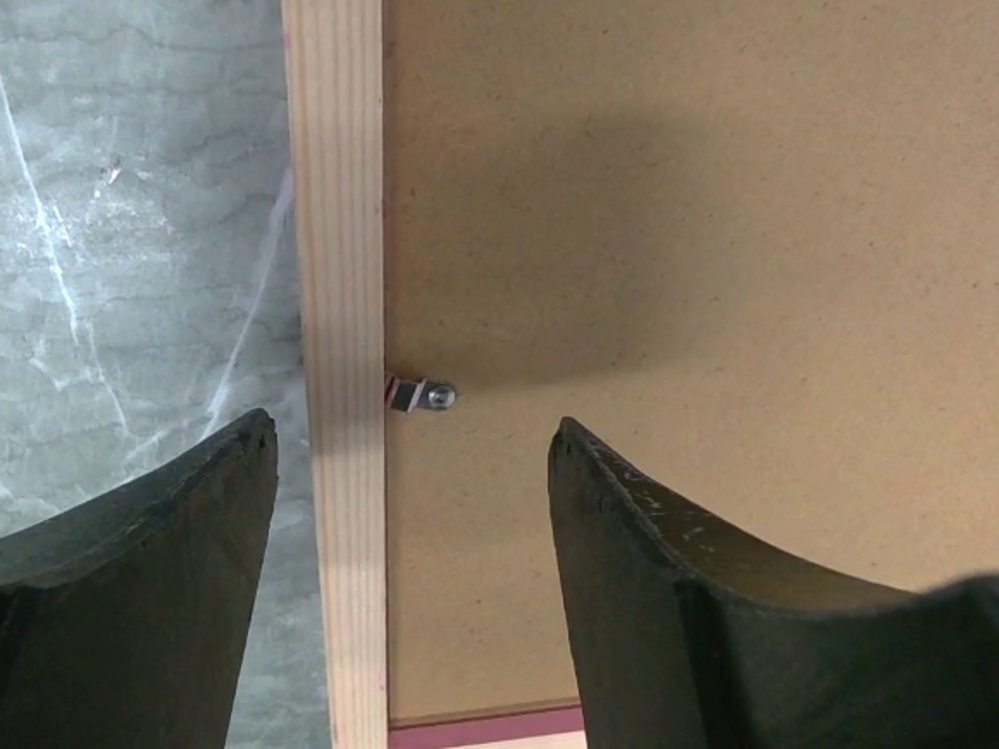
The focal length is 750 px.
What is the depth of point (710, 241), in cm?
16.0
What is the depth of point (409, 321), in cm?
15.9
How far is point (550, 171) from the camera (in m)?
0.15
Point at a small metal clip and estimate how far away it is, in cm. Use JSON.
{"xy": [415, 395], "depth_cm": 16.6}
